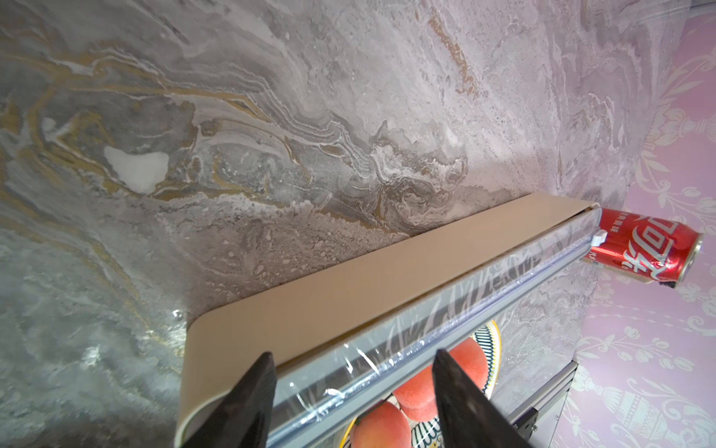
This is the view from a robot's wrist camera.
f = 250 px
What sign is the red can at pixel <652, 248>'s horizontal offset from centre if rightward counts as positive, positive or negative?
positive
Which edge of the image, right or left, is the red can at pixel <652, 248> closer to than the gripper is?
right
